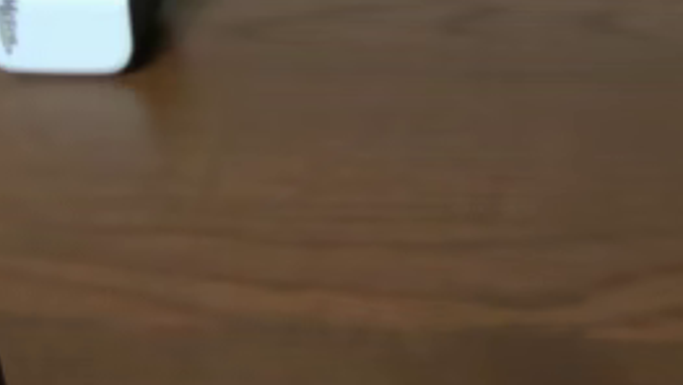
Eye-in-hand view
Of the spot at pixel column 74, row 79 and the spot at pixel column 559, row 232, the shallower in depth is the spot at pixel column 559, row 232.
The estimated distance from the spot at pixel column 229, row 1 to the spot at pixel column 206, row 290 is 10.7 inches.
The camera depth at the spot at pixel column 232, row 136 is 17.1 inches.
The direct distance between the spot at pixel column 481, row 277 and the spot at pixel column 559, row 232 works out to 1.8 inches.
From the viewpoint of this photo, the spot at pixel column 206, row 290 is 13.7 inches away.
In the real scene, the spot at pixel column 232, row 136 and the spot at pixel column 74, row 79 are separated by 4.5 inches, point to point.
